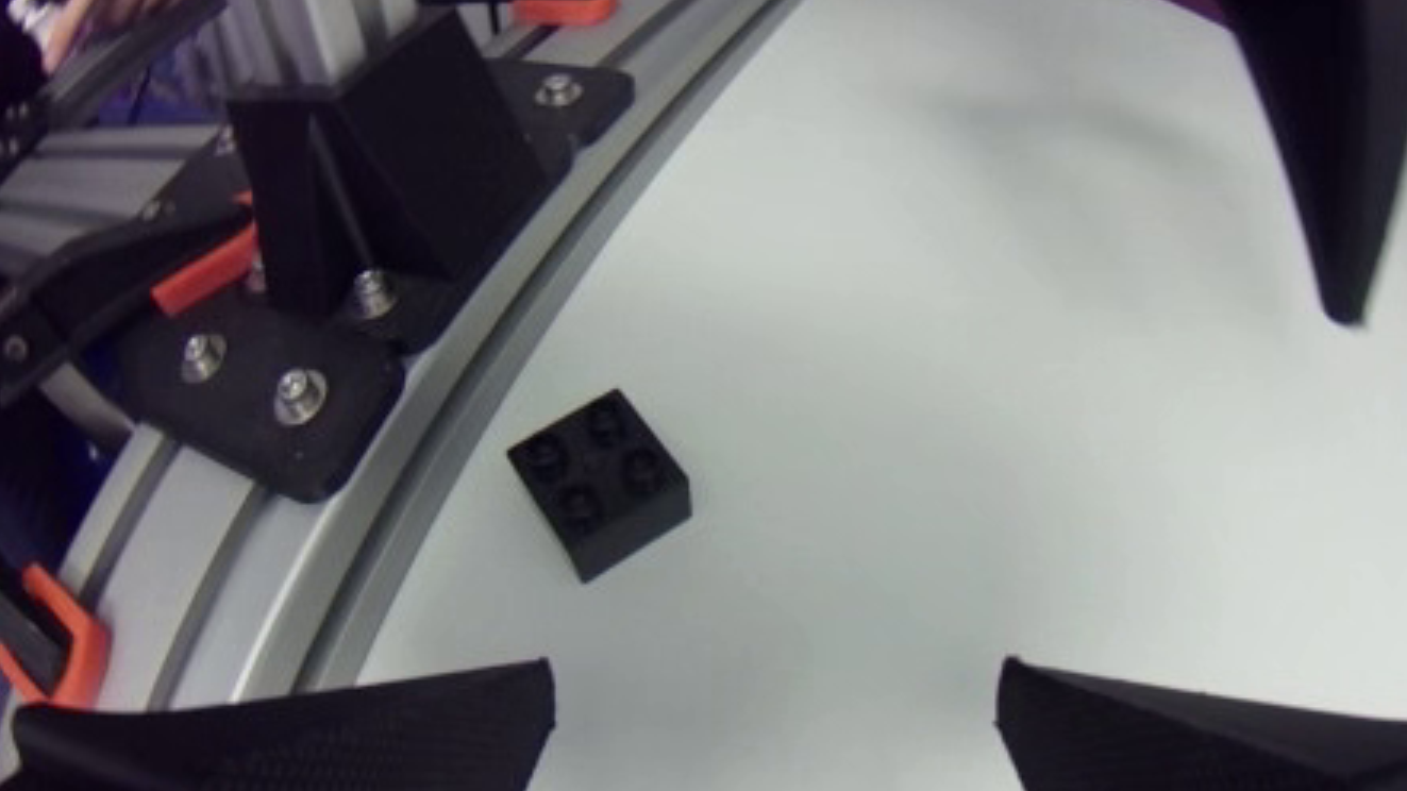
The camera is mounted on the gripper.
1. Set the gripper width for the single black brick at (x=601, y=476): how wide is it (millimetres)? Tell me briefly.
Looks like 31 mm.
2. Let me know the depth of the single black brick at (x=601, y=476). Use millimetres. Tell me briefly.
About 161 mm.
